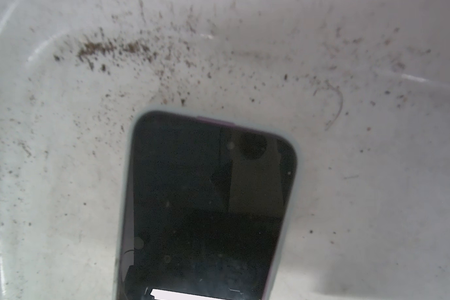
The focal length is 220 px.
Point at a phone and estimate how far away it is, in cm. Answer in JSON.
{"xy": [211, 172], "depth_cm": 9.8}
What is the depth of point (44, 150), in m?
0.11
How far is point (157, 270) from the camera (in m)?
0.11
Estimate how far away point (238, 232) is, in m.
0.10
